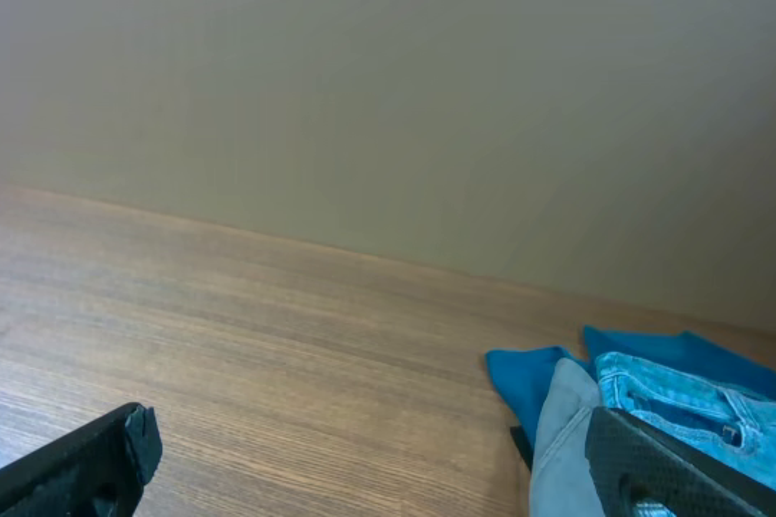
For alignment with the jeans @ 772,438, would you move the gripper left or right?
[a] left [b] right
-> b
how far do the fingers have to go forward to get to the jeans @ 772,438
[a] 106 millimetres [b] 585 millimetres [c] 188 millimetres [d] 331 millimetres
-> c
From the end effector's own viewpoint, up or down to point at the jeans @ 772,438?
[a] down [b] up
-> a
